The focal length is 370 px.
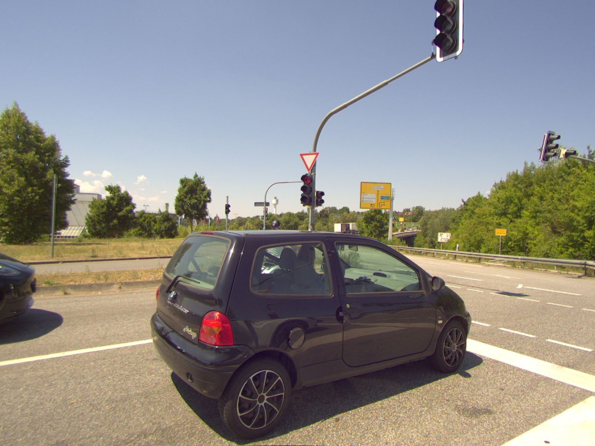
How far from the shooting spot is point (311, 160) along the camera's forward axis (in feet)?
46.6

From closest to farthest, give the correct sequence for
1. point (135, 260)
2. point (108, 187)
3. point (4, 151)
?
point (135, 260) < point (4, 151) < point (108, 187)

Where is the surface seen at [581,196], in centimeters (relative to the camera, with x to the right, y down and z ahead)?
(2031, -186, 2677)

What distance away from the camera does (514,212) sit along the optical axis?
40.1 meters

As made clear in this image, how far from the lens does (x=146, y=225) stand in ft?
207

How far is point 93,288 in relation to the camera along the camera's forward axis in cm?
732

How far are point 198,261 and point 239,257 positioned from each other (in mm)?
802

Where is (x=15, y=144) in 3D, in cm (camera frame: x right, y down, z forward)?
(-1704, -453, 2169)

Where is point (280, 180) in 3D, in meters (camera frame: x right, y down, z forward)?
(-1.60, -3.86, 34.19)

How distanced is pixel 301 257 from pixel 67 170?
81.8 feet

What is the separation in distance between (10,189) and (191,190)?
24.0m

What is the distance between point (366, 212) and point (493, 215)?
2296 centimetres

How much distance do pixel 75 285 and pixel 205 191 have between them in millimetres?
38715

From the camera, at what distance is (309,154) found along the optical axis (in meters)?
14.2

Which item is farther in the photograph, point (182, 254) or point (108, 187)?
point (108, 187)

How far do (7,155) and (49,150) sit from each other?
7.34 feet

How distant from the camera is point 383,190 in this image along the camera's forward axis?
5010 centimetres

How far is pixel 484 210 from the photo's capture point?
154 ft

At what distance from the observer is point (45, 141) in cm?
2278

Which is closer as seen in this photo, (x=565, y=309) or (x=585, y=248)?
(x=565, y=309)

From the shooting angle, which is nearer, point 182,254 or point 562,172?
point 182,254

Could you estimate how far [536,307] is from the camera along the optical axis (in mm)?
7625

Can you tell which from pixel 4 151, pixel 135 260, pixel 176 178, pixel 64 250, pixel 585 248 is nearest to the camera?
pixel 135 260
